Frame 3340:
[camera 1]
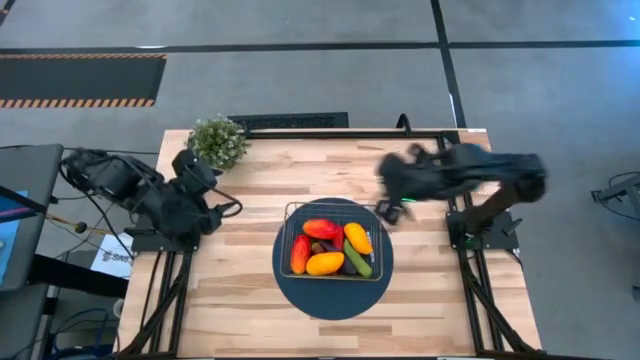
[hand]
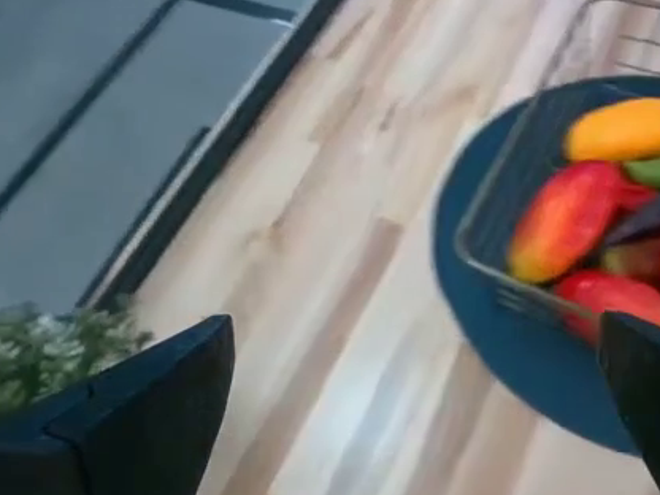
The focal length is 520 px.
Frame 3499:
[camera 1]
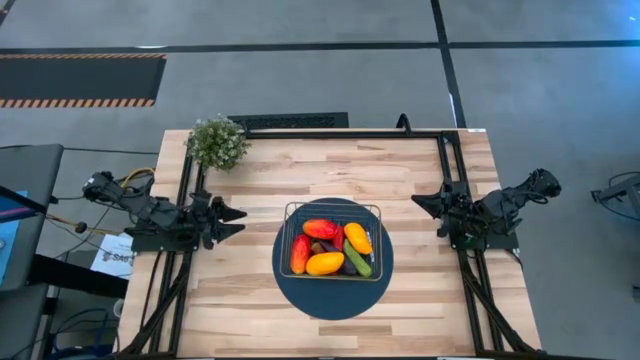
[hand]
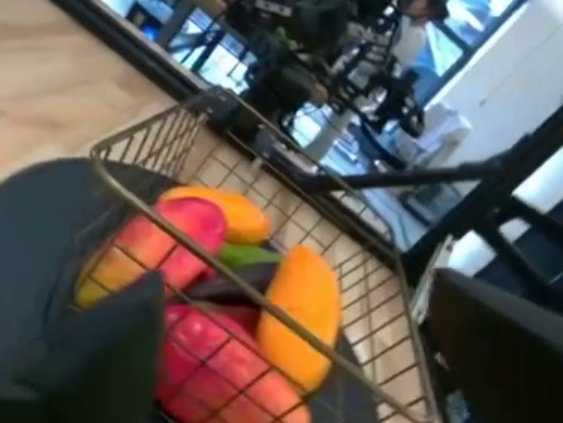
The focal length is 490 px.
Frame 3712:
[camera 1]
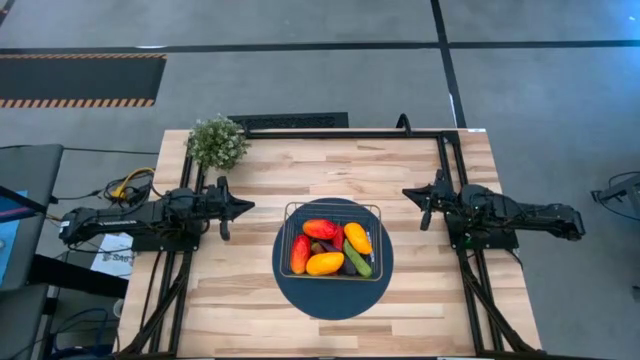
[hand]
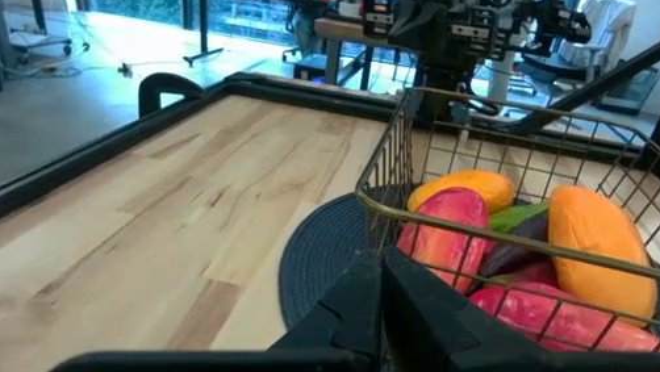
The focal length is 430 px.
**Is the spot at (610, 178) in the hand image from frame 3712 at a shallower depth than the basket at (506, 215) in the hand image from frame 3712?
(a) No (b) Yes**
a

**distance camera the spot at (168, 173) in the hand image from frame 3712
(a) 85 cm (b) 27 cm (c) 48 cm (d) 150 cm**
c

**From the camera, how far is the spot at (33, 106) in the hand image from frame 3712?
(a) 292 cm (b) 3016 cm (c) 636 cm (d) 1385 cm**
a

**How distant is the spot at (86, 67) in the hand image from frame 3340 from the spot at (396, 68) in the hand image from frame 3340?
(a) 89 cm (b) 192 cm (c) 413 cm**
b

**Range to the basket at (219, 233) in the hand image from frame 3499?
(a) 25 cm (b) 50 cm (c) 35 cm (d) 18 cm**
c

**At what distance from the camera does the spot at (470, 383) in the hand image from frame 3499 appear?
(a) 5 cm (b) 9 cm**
b

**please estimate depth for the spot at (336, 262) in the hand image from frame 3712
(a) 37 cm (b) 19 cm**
a

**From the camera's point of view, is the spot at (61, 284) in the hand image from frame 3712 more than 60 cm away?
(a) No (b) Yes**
a

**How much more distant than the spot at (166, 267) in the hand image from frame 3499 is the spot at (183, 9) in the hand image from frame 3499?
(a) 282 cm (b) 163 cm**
b

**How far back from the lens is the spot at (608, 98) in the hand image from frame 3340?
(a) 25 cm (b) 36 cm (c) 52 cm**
c

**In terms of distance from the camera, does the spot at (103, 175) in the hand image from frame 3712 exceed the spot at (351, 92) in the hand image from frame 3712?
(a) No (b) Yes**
a

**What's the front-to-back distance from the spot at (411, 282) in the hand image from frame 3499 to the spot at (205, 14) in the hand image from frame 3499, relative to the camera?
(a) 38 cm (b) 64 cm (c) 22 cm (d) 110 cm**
d

